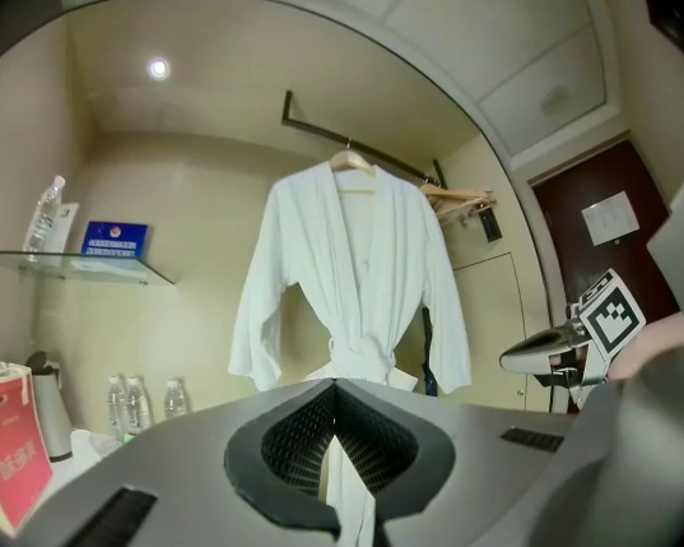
<question>What's the depth of the surface at (x=181, y=342) in this frame? Use centimeters.</question>
<answer>about 43.5 centimetres</answer>
<question>So how far is the surface at (x=420, y=163) from the robe at (x=349, y=277)? Use centimeters.</question>
<answer>about 89.7 centimetres</answer>
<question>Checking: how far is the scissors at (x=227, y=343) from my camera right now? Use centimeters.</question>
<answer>not in the image</answer>
<question>I want to know how far the surface at (x=218, y=135) is from the camera. Use centimeters.</question>
<answer>about 64.7 centimetres</answer>
